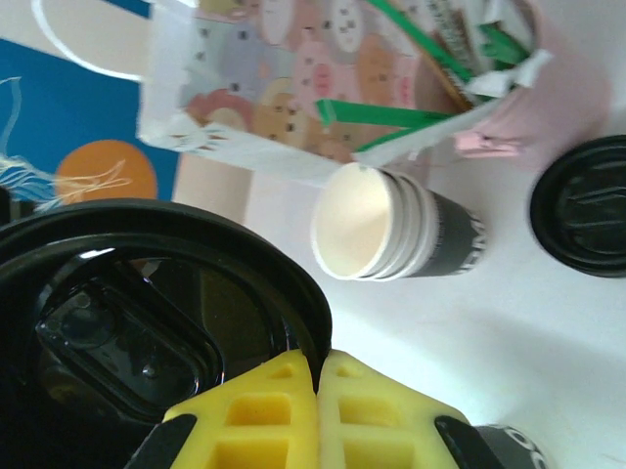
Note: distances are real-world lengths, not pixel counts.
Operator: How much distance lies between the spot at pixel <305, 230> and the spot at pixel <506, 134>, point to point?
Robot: Roughly 36.1 cm.
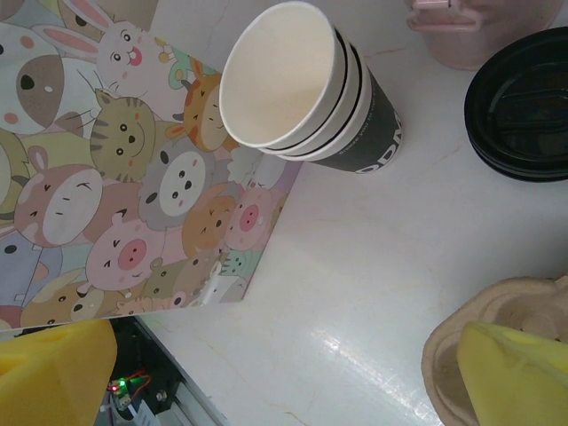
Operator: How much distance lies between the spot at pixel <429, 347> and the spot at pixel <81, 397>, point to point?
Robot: Roughly 19.6 cm.
